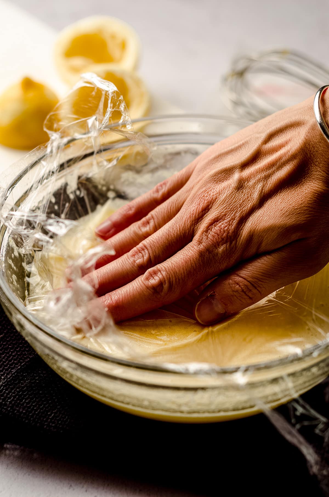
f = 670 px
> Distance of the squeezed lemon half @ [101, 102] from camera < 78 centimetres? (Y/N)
Y
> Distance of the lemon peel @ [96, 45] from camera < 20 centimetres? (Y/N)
N
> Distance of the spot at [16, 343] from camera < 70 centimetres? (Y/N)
Y
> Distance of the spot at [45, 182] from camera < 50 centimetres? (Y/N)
Y
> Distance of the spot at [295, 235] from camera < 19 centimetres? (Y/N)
N
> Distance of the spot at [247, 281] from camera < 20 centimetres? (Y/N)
N
